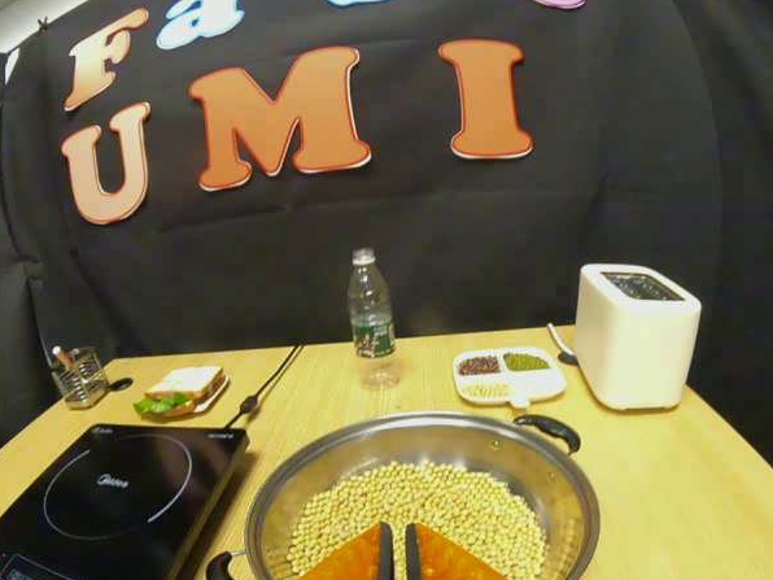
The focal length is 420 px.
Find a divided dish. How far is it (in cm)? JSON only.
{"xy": [509, 374], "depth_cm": 58.8}
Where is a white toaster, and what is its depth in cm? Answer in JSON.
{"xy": [637, 335], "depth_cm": 41.9}
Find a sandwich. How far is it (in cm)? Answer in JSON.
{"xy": [179, 387], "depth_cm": 58.7}
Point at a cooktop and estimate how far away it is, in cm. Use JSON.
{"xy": [112, 524], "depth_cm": 30.2}
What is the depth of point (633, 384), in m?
0.443
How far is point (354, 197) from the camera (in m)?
0.761
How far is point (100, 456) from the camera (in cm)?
41.0
